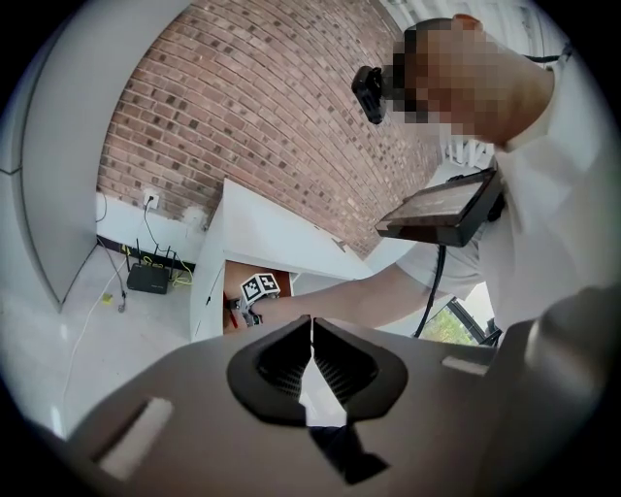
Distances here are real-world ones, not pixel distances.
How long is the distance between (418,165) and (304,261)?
183.7cm

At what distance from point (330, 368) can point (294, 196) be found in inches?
40.77

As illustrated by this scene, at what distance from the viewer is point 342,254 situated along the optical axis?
1048 millimetres

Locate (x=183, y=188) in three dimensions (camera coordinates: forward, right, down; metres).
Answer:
(0.649, -0.727, -0.333)

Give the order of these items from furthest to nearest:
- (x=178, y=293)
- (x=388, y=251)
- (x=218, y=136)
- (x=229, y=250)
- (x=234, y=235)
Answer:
(x=388, y=251)
(x=178, y=293)
(x=218, y=136)
(x=234, y=235)
(x=229, y=250)

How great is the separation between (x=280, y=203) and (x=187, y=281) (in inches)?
33.26

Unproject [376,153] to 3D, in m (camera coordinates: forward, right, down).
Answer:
(1.060, 0.558, -0.791)

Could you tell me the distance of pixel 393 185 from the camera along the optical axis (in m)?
1.39

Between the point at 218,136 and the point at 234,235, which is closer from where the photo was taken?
the point at 234,235

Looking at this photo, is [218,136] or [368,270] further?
[368,270]

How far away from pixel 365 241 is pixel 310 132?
55.05 inches

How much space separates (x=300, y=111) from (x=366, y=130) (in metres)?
0.54

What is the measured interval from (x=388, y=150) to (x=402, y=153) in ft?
0.75

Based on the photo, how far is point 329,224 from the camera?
4.388 feet

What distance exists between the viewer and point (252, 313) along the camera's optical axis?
1.210 feet

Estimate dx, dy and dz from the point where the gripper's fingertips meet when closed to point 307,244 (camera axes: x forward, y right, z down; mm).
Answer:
(629, -28, -67)

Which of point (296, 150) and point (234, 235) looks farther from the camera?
point (296, 150)

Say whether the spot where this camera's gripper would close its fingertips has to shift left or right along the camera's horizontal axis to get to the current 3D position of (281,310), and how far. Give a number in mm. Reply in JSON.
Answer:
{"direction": "left", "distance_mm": 80}

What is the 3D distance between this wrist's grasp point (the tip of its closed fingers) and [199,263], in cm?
91.1

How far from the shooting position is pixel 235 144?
64.4 centimetres

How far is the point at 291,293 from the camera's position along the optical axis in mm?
587

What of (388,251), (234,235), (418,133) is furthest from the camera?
(388,251)

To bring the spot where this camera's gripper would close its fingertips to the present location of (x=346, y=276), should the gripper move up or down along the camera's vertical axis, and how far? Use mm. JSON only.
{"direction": "down", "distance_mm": 101}

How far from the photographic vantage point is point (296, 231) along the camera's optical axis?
782 mm

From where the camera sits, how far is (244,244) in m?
0.39

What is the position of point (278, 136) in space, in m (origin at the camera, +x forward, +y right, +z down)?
(0.714, -0.184, -0.635)

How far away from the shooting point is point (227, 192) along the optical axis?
1.875 feet
